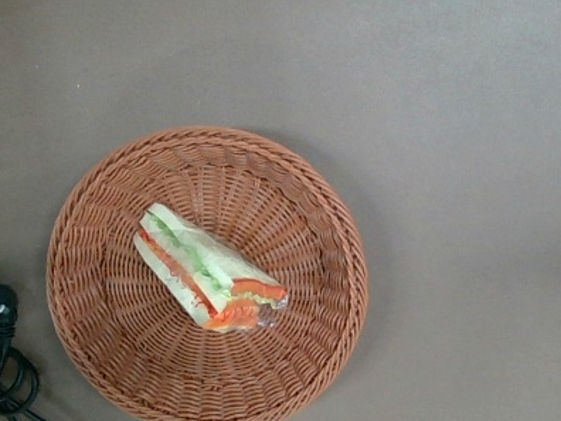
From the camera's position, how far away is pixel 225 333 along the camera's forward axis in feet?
1.791

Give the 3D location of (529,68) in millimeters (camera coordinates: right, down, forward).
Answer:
(229, -129, 518)

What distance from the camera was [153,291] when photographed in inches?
21.45

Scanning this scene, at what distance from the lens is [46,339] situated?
22.27 inches

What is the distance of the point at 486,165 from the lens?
53.1cm

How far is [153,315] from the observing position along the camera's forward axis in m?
0.549

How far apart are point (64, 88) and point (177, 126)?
0.113m

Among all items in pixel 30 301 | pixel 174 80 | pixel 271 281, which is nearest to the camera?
pixel 271 281

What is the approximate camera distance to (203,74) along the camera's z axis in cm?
52.4

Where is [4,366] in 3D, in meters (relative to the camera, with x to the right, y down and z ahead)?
(-0.293, 0.166, 0.566)

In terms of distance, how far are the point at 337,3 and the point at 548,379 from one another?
1.412 feet

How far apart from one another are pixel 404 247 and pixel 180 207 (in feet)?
0.731

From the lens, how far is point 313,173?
0.483 metres

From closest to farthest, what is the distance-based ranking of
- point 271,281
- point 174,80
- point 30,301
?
point 271,281 → point 174,80 → point 30,301

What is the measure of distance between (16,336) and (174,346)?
0.172 meters

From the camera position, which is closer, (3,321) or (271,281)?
(271,281)

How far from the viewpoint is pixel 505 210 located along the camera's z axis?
537 millimetres

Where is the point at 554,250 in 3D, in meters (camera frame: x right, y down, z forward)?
(0.270, 0.040, 0.542)

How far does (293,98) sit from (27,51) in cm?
25.5

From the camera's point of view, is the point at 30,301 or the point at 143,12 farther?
the point at 30,301

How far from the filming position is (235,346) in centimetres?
54.9

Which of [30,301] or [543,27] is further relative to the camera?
[30,301]

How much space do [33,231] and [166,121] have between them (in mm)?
177
